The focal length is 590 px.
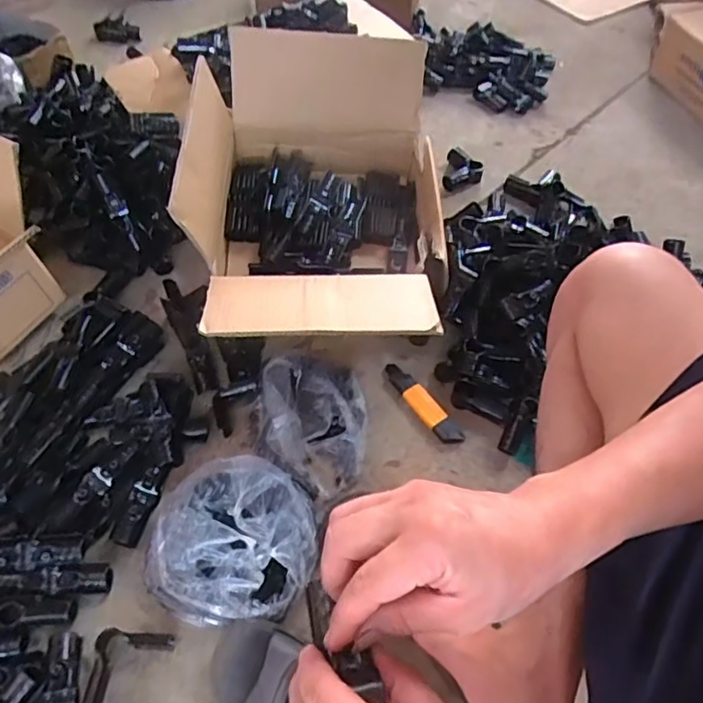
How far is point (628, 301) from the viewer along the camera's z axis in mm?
522

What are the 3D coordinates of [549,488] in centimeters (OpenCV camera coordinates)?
(12.1, 8.4, 36.4)

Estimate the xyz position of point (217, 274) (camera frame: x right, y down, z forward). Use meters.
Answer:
(-0.194, -0.112, 0.861)

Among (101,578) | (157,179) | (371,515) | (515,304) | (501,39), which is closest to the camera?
(371,515)

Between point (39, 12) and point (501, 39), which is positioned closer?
point (501, 39)

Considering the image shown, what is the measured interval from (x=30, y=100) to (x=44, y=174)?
0.230m

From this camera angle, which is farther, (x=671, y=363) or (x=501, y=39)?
(x=501, y=39)

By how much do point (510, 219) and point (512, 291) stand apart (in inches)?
8.83

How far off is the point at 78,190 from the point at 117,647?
29.11 inches

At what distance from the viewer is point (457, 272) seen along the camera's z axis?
879 mm

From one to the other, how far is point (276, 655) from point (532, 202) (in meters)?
0.876

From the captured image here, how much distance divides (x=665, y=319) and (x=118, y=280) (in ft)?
2.894

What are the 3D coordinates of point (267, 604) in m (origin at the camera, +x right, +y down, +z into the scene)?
(-0.096, 0.287, 0.672)

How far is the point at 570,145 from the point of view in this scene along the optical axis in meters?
1.244

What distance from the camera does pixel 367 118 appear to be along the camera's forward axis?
1.008 meters

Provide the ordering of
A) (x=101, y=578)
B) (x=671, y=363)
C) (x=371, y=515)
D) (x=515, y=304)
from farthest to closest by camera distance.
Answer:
(x=515, y=304), (x=101, y=578), (x=671, y=363), (x=371, y=515)

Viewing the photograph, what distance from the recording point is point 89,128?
109.9 cm

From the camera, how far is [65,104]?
114.8cm

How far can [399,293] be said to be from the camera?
80.3 cm

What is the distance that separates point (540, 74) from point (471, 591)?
1356 mm

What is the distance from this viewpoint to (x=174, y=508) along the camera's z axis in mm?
724

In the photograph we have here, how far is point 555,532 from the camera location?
33.2 cm
